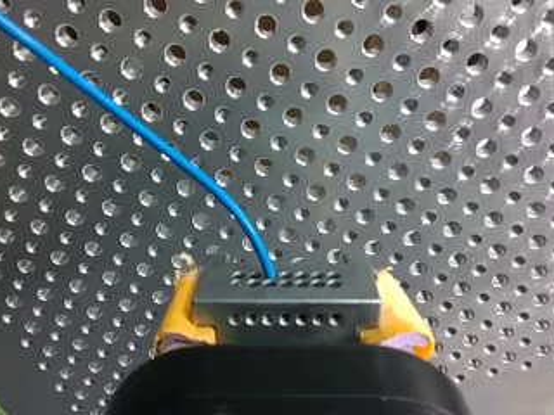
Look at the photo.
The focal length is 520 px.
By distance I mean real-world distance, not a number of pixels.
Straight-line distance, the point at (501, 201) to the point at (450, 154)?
About 4cm
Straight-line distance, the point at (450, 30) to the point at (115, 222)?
About 18cm
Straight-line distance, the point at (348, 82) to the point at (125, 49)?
About 10cm
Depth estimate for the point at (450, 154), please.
About 24cm
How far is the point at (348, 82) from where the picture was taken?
About 23cm
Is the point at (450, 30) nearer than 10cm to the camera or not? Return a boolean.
False
